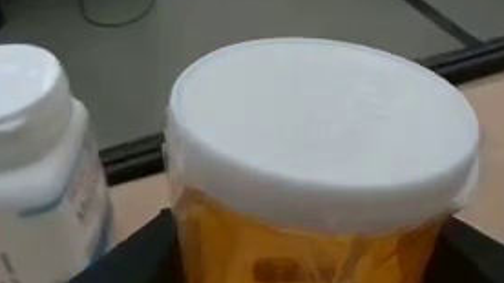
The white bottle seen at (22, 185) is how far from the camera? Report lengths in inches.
6.6 in
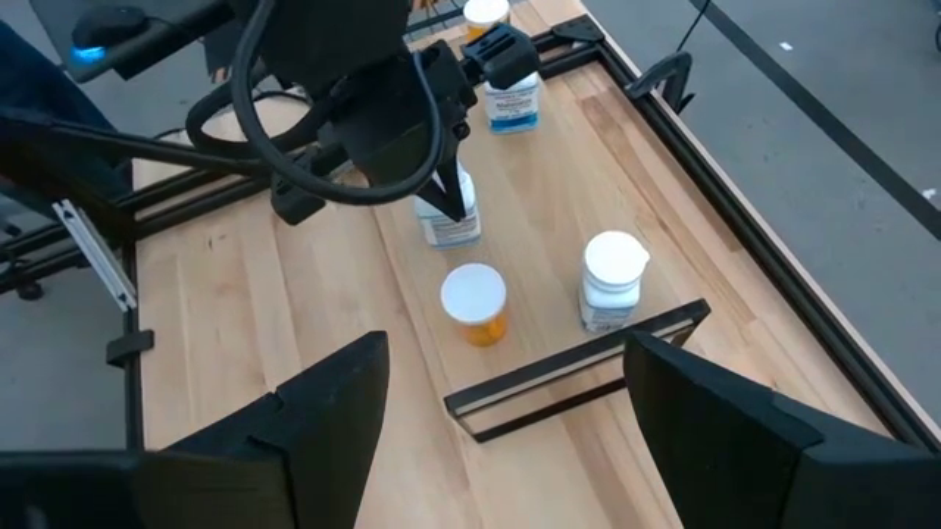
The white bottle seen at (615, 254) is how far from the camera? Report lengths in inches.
12.4 in
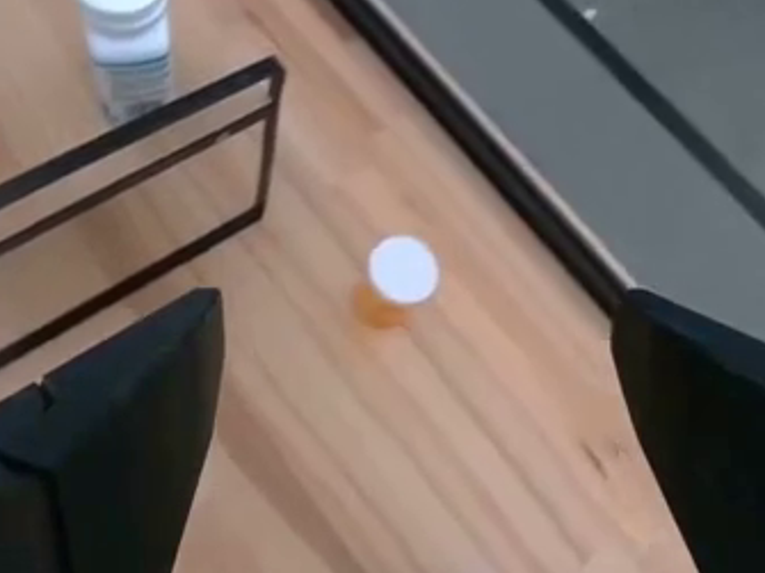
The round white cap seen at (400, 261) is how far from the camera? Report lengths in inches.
18.4 in
